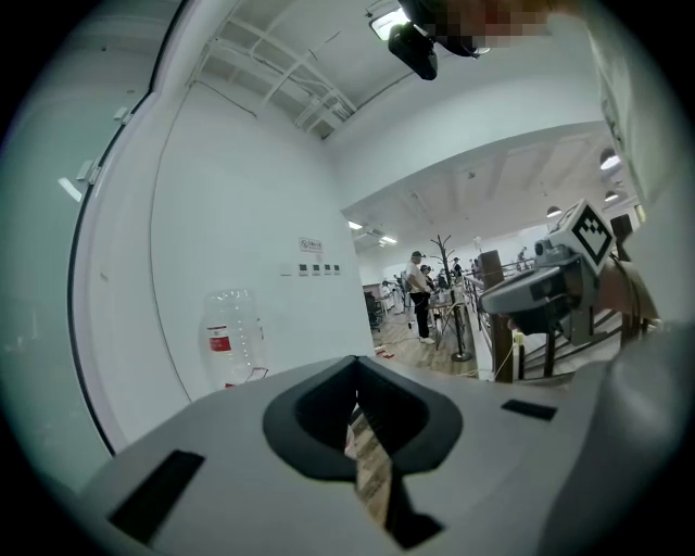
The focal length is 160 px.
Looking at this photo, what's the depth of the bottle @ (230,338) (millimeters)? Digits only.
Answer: 558
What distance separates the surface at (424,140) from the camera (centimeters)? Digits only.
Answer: 121.1
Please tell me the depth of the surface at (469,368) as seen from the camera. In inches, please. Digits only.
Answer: 63.3
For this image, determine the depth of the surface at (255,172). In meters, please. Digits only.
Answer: 1.028
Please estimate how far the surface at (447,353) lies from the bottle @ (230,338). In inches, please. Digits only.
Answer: 107.8
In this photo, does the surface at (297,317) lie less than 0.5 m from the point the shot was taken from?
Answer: no
